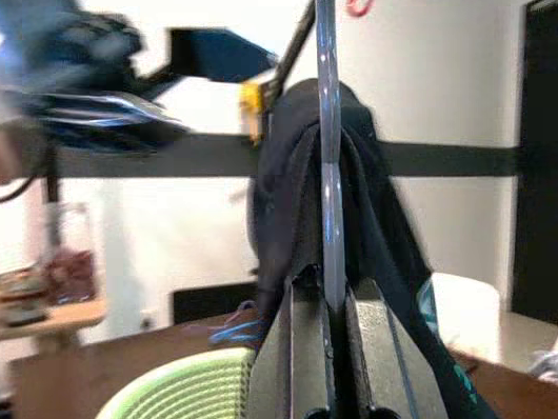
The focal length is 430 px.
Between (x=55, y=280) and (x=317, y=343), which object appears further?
(x=55, y=280)

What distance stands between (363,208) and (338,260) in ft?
0.109

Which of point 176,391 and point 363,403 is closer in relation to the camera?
point 363,403

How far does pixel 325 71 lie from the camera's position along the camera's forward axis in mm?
100

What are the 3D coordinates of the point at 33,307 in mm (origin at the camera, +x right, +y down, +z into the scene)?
(-529, 212, 921)

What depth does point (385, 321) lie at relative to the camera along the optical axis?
80 mm

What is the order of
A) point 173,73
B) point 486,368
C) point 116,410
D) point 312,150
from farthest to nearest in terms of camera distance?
point 486,368 → point 116,410 → point 173,73 → point 312,150

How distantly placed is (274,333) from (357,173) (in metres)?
0.058

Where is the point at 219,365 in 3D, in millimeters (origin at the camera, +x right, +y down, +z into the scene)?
(-80, 213, 573)

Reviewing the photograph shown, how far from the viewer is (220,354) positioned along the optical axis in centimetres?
58.1

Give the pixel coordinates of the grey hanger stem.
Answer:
[325, 131]

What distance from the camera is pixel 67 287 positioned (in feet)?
3.207

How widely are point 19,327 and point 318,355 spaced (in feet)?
3.173

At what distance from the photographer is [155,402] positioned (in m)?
0.526

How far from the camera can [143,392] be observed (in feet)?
1.707

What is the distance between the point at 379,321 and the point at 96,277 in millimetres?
1076

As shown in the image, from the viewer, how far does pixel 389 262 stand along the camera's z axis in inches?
4.99

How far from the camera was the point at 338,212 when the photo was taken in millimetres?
95
